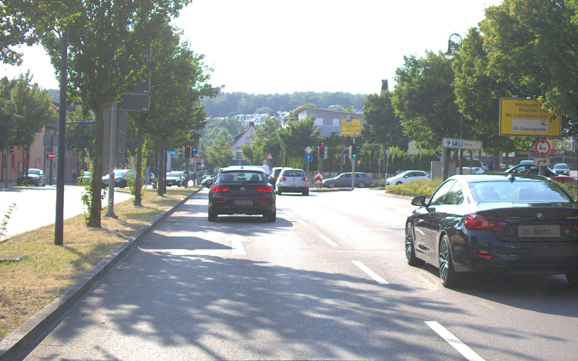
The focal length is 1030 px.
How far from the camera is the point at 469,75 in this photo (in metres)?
41.0

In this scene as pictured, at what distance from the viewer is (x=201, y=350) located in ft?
27.6

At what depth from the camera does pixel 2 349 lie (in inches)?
300

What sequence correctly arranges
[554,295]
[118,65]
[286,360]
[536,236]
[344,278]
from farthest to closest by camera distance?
[118,65] → [344,278] → [554,295] → [536,236] → [286,360]

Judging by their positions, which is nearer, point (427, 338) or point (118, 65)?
point (427, 338)

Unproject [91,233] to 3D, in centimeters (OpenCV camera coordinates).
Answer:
(-369, 106, 1946)

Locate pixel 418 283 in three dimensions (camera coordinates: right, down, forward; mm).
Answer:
(1693, 1364, 13299)

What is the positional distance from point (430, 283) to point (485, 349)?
190 inches

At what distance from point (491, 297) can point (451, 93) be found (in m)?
39.1

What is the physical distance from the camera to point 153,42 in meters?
22.3

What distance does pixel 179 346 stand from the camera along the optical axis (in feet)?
28.2

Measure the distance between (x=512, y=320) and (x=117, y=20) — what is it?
1261cm

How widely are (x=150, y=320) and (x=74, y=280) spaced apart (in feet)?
8.59

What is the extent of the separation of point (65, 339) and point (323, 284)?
4673 mm

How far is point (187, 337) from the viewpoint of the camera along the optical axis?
9.03 metres

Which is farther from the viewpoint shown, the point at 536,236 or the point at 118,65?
the point at 118,65

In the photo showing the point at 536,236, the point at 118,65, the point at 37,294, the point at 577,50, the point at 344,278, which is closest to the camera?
the point at 37,294

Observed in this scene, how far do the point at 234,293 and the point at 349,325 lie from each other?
8.58 ft

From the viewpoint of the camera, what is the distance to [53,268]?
521 inches

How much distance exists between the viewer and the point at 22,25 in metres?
12.0

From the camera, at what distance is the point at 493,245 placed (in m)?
11.4

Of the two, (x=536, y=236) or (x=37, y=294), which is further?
(x=536, y=236)

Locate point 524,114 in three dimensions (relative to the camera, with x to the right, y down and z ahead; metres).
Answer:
(8.77, -2.29, 38.10)
